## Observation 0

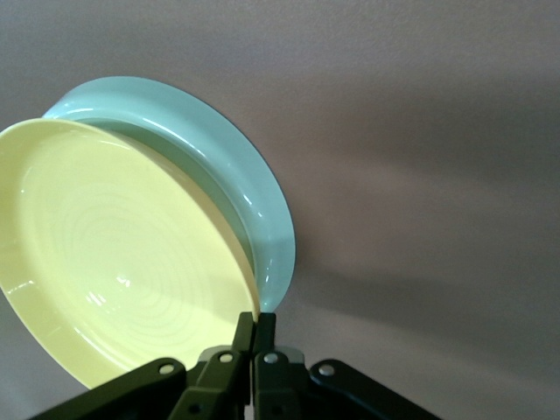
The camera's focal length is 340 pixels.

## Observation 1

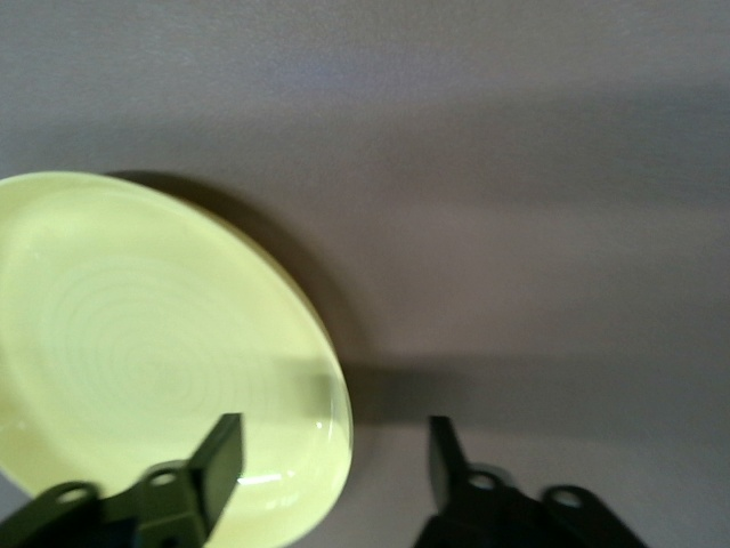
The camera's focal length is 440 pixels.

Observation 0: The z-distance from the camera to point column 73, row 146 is 170 mm.
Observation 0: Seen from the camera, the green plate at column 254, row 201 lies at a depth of 175 mm.
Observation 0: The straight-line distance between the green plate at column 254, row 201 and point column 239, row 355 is 79 mm.
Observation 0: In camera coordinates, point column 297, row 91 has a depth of 154 mm.
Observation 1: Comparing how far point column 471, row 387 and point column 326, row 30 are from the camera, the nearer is point column 326, row 30.
